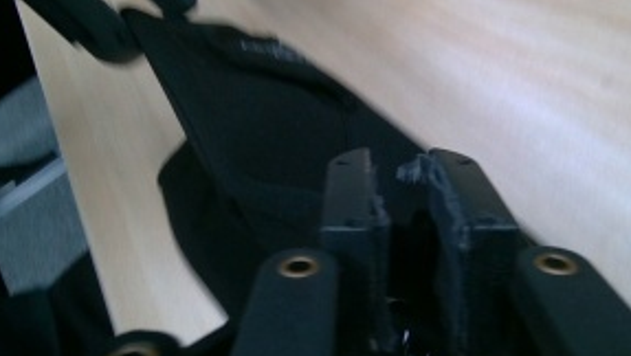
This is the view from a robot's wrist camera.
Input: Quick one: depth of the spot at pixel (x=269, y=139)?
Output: 20.6 cm
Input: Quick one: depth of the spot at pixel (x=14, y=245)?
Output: 122.6 cm
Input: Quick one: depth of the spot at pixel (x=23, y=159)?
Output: 134.5 cm
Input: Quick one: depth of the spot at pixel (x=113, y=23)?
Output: 17.4 cm
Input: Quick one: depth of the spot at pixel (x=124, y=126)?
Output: 29.1 cm
